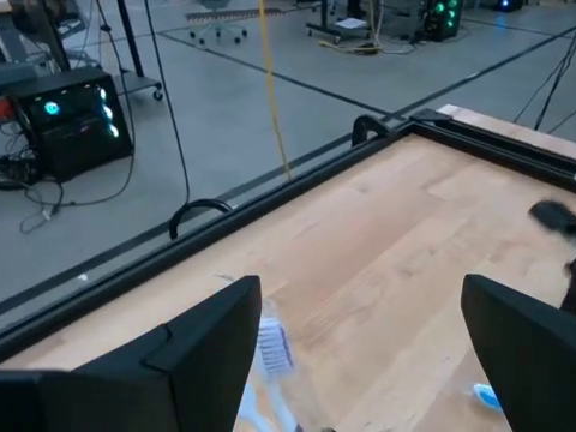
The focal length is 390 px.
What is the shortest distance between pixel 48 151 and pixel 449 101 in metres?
2.845

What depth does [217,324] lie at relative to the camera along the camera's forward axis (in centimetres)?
7.7

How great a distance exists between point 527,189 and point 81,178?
238.1 cm

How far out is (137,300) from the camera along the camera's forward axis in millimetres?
420

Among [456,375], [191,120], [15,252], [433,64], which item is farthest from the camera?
[433,64]

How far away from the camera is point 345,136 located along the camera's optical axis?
2.650 meters

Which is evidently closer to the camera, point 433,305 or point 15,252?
point 433,305

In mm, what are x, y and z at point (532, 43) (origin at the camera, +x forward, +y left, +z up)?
(4417, -2943, 2080)

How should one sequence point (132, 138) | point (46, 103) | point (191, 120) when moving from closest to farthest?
point (46, 103)
point (132, 138)
point (191, 120)

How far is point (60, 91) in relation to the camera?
2.193m

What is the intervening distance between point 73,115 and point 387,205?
7.421 feet

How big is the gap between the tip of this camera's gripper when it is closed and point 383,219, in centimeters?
41.8

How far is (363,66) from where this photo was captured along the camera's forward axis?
3849 millimetres

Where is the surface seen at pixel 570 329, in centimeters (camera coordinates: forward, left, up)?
(6.7, -5.2, -2.1)

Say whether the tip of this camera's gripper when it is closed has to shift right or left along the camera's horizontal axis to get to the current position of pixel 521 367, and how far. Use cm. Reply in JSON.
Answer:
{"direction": "right", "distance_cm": 2.8}

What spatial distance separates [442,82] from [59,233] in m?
3.189

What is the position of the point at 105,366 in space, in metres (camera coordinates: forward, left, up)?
(0.061, 0.028, -0.023)

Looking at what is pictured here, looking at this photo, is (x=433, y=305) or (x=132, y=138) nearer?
(x=433, y=305)

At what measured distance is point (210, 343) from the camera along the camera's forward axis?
0.073m

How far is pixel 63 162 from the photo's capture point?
92.19 inches

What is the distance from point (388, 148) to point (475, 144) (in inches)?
5.84

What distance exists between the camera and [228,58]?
166.05 inches

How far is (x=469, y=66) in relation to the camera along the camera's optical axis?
3.789m

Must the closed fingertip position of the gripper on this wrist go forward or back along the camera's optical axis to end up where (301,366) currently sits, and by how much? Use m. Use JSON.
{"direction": "forward", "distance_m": 0.239}

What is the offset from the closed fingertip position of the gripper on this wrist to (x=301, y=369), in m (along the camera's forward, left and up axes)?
(0.237, 0.007, -0.116)

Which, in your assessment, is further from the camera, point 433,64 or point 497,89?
point 433,64

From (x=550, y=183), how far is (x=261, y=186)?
172.0cm
